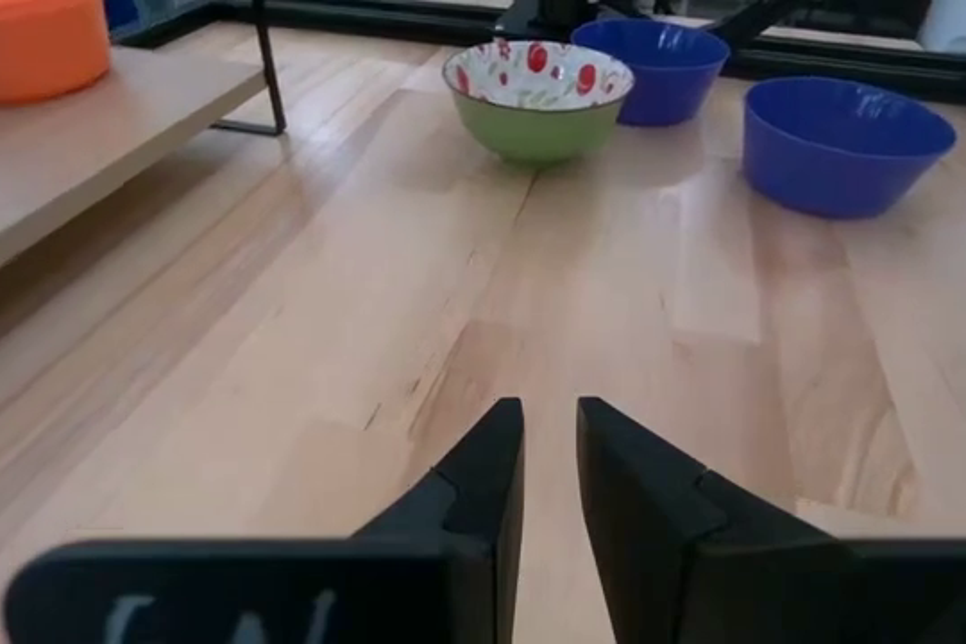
Prompt: Lining up with the orange bowl at x=13, y=50 — what's the left/right and up/down move for the gripper (cm)? Round it. Reply in plain English.
Response: 27 centimetres left and 9 centimetres up to line up with the orange bowl at x=13, y=50.

Prompt: How far should the hand move laterally to line up with the blue bowl at x=814, y=117 (cm)? Round it. Tell me briefly.
Response: Should be 21 centimetres right.

Prompt: Along the gripper frame's vertical axis, how far is the blue bowl at x=814, y=117 from where the gripper points (cm)? Round it. Tell me briefly.
Response: Should be 6 centimetres up.

Prompt: Forward gap along the gripper's axis between gripper tips and the orange bowl at x=13, y=50 (cm)? Round it. Tell me briefly.
Response: Around 24 centimetres to go.

